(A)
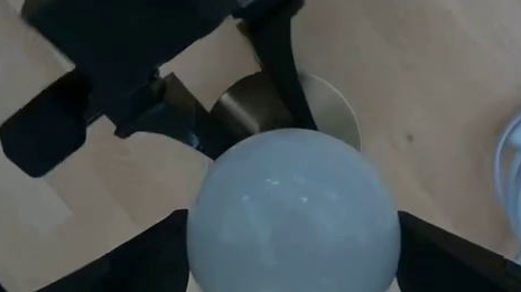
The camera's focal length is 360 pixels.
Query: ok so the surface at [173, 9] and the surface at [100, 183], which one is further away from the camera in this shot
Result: The surface at [100, 183].
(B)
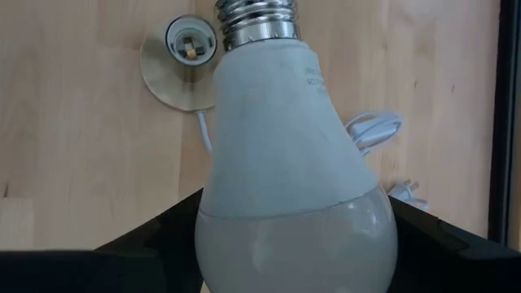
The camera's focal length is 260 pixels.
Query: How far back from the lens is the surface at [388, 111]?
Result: 35.8 centimetres.
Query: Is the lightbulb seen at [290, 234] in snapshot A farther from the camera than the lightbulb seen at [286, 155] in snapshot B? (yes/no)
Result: Yes.
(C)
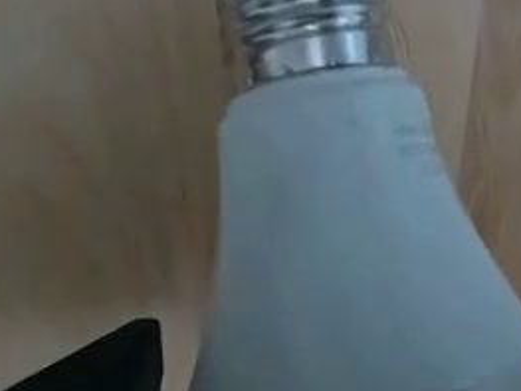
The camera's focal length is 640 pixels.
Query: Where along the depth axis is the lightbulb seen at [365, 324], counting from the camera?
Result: 7.6 centimetres.
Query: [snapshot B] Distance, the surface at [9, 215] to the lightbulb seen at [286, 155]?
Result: 29.9 centimetres.
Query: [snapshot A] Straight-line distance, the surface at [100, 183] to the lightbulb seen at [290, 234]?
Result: 27.7 centimetres.
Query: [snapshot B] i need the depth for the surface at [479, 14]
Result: 40.6 centimetres.
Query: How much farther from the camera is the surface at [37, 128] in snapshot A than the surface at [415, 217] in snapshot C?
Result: 7.4 centimetres.
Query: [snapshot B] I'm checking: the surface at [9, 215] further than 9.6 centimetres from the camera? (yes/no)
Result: Yes.
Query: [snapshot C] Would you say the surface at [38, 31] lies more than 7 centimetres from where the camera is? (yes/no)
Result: Yes.
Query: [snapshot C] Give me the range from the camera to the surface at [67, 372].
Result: 8.3 centimetres.
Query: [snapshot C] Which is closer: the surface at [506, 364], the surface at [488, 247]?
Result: The surface at [506, 364].
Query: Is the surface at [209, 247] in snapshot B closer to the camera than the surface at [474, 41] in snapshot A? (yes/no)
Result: Yes.
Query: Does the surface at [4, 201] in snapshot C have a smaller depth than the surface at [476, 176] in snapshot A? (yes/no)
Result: Yes.
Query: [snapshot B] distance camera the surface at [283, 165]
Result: 6.8 centimetres.
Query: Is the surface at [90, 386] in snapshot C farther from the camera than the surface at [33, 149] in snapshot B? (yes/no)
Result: No.
